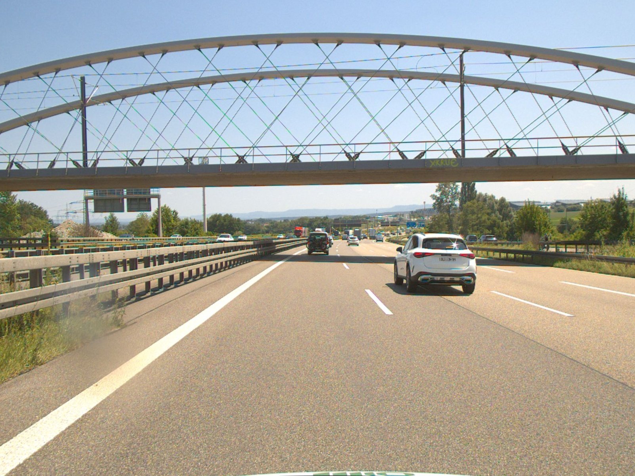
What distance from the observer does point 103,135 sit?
149ft

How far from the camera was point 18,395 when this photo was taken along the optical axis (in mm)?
6140

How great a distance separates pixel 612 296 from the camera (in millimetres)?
17104

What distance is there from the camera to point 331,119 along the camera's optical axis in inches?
1663

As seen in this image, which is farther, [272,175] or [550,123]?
[272,175]

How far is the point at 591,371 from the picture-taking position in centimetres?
739

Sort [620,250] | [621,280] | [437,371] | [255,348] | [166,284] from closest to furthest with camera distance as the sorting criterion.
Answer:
1. [437,371]
2. [255,348]
3. [166,284]
4. [621,280]
5. [620,250]

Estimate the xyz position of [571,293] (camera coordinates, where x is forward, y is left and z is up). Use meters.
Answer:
(18.07, -7.20, -1.49)

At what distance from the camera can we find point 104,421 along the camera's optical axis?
528 cm

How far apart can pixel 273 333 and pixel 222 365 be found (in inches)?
97.9

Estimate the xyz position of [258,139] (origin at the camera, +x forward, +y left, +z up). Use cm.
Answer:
(4322, 401, 634)

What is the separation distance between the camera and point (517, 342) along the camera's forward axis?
944 cm

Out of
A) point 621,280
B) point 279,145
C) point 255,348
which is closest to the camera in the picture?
point 255,348

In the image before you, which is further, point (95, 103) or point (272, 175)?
point (95, 103)

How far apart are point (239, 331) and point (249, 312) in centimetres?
258

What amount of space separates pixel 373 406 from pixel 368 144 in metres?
36.0

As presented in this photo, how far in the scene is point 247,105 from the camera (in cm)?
4317

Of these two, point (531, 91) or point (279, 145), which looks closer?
point (531, 91)

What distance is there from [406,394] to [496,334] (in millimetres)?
4508

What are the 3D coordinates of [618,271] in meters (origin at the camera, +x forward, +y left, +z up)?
(28.65, -13.60, -1.43)

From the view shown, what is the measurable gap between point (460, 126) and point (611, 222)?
38.1 m

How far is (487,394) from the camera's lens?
630cm

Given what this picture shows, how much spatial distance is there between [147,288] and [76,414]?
36.9ft
